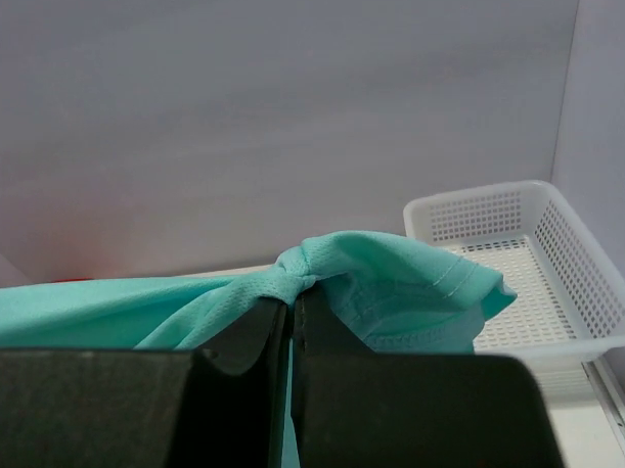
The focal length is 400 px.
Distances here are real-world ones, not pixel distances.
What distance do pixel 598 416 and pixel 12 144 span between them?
104.3cm

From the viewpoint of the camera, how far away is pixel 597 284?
557 millimetres

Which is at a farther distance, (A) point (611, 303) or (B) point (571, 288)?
(B) point (571, 288)

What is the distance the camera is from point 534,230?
2.417 ft

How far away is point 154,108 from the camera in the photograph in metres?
0.68

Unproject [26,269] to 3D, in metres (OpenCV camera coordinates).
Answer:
(-0.712, 0.088, 0.985)

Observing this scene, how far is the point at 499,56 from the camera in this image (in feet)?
1.93

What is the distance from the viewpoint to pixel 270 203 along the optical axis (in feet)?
2.61

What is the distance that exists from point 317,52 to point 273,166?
21.6 centimetres

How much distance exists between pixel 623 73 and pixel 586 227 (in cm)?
23.4

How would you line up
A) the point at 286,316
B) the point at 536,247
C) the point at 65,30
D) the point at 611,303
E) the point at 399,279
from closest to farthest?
the point at 286,316 < the point at 399,279 < the point at 611,303 < the point at 65,30 < the point at 536,247

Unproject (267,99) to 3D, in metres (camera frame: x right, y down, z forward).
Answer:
(-0.074, -0.220, 0.656)

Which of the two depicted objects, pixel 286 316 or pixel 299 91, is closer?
pixel 286 316

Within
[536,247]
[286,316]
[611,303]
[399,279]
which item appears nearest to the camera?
[286,316]

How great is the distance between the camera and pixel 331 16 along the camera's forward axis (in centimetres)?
57.1

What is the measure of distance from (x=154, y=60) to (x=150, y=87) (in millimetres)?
46

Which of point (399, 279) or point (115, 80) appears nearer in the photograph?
point (399, 279)

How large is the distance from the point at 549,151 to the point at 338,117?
0.37m

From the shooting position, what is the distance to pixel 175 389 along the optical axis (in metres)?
0.03

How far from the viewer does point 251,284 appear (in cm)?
11.8

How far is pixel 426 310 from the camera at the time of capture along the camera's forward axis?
14.7 cm

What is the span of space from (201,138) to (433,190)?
43.5 centimetres

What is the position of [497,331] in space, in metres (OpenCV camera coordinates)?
(0.292, 0.154, 0.626)
